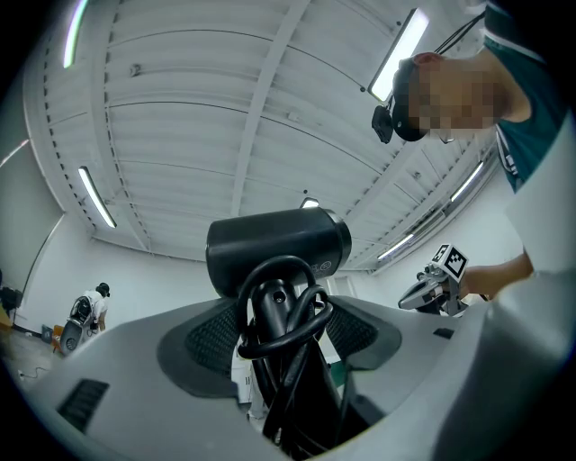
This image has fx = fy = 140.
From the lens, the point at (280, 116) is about 4.0 feet away.
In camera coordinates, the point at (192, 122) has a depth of 3.5 feet.
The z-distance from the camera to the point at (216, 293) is 9.2 feet.
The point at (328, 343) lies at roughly 10.0 feet from the camera.
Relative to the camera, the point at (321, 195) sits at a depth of 7.2 feet.
